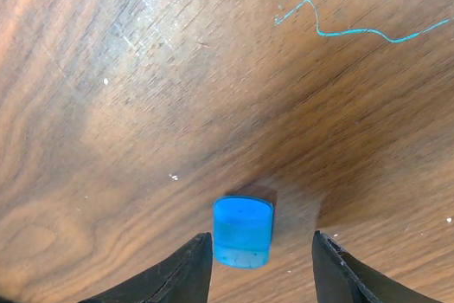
* **fingertips → the blue pen cap (millimetres):** 13
